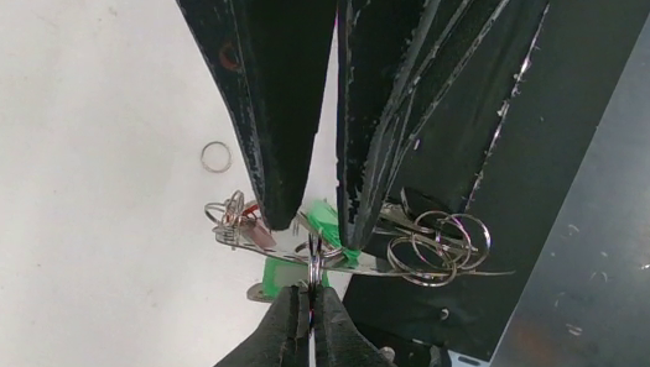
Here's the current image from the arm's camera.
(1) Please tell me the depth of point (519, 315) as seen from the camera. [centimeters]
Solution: 41.5
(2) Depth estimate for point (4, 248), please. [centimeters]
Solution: 42.0
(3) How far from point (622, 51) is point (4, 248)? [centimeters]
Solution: 48.9
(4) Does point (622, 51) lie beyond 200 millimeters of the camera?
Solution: Yes
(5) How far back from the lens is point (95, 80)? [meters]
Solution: 0.400
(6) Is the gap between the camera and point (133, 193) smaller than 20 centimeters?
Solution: No
